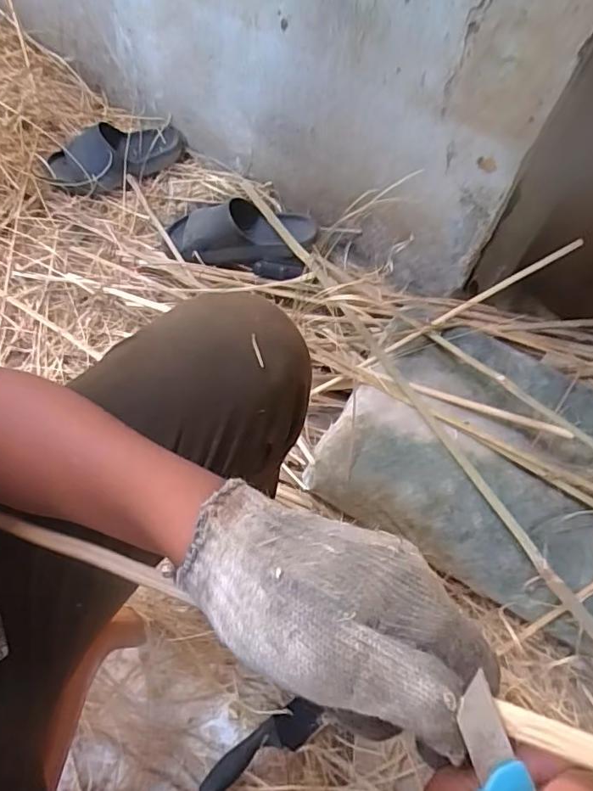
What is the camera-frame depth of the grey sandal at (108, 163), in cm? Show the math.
Edges: (49, 179), (181, 133)
Real size across the line of sight ≈ 27.8 cm
Apparent size = sqrt((181 - 49)^2 + (179 - 133)^2) = 140 px
Focal length ≈ 530 px
Depth = focal length * real size / apparent size = 530 * 27.8 / 140 = 105.2 cm
